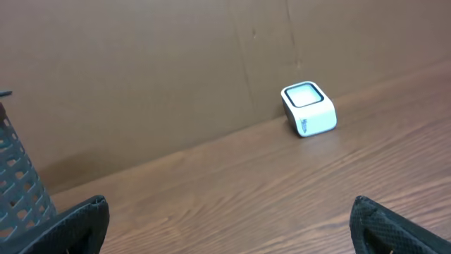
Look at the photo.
The separation between the fingertips and the scanner measures forty-five centimetres.
The left/right gap between the gripper fingers and the basket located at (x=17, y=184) measures twenty-nine centimetres left.
